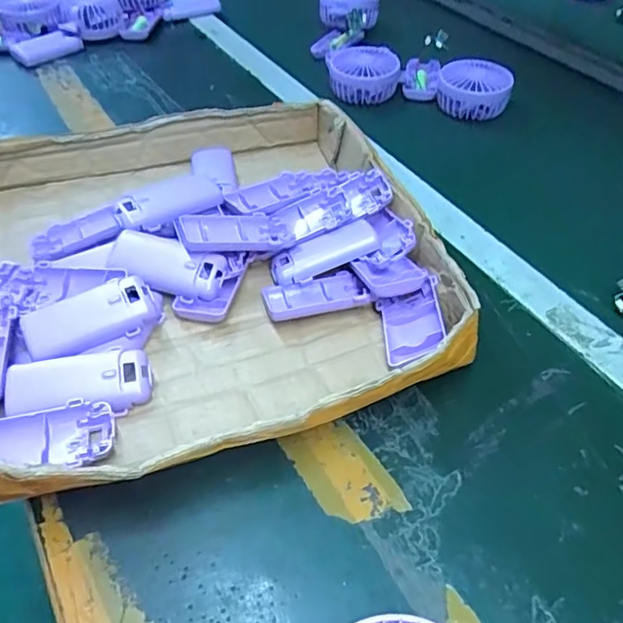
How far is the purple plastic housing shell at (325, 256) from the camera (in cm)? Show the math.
Opposite edges: (271, 274), (376, 232)
Real size ≈ 9.7 cm
Size in the image = sqrt((376 - 271)^2 + (274 - 232)^2) = 113 px
Focal length ≈ 550 px
Distance from the camera = focal length * real size / size in the image = 550 * 9.7 / 113 = 47.2 cm
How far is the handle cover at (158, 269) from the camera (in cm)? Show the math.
Opposite edges: (112, 247), (222, 285)
Real size ≈ 9.3 cm
Size in the image = sqrt((222 - 112)^2 + (285 - 247)^2) = 116 px
Distance from the camera = focal length * real size / size in the image = 550 * 9.3 / 116 = 44.1 cm
